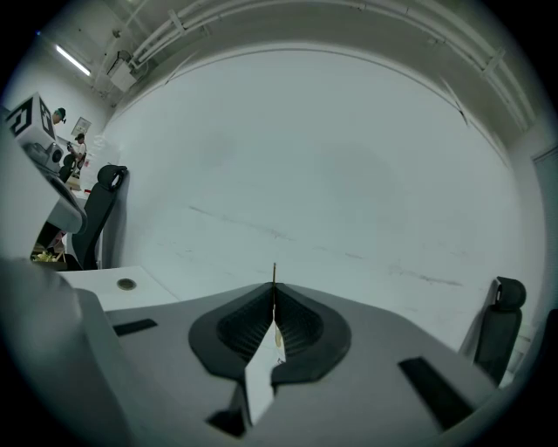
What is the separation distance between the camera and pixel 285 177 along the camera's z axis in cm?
34.5

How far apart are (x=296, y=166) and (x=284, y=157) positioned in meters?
0.046

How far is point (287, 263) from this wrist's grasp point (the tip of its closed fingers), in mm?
216

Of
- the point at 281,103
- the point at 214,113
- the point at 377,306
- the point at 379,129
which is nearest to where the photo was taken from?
the point at 377,306

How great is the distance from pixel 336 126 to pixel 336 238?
0.347 meters

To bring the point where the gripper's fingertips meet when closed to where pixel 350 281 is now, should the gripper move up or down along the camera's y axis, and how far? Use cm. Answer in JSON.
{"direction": "down", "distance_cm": 9.7}

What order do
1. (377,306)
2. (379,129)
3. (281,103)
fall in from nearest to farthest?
(377,306), (379,129), (281,103)

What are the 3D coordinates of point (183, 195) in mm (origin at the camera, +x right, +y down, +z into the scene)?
(-332, -89, 395)

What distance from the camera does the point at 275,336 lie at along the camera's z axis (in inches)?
11.34

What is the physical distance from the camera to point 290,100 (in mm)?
385

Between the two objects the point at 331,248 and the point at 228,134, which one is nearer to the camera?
the point at 331,248

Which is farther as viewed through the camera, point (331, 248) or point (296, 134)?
point (296, 134)

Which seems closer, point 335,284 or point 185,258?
point 335,284

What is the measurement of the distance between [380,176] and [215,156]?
20.18 inches

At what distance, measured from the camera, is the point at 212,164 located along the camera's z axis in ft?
1.285

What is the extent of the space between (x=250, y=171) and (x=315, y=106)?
0.331m

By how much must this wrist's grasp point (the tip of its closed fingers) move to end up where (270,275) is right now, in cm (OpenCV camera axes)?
(-1.4, 8.5, 21.0)

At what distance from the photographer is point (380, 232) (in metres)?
0.288

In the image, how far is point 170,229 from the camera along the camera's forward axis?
386 mm

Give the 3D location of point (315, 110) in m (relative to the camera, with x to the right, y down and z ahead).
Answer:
(0.122, -0.375, 0.364)

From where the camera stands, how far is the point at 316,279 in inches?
11.74

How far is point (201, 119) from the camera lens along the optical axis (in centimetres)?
44.4

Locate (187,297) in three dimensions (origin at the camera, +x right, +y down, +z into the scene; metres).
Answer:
(-0.299, 0.249, 0.341)

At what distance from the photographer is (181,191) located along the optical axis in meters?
0.399

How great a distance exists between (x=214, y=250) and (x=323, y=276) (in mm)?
303

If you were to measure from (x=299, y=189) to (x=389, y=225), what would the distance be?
25.8cm

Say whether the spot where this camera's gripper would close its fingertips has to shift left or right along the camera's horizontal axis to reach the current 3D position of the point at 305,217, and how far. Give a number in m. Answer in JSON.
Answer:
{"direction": "right", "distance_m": 0.072}
